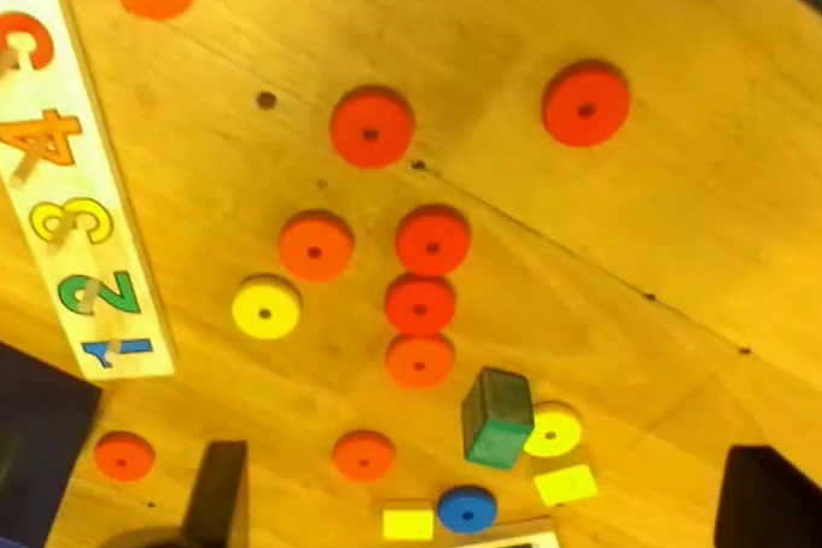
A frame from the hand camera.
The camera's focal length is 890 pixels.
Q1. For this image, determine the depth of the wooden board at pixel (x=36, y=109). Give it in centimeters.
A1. ~40 centimeters

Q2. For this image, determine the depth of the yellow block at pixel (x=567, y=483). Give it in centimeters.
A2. ~53 centimeters

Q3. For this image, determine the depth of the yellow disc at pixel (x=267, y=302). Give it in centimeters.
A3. ~47 centimeters

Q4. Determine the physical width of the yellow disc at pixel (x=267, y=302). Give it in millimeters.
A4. ~37 millimeters

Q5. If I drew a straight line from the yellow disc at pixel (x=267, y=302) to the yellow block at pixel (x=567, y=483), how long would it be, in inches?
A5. ~8 inches

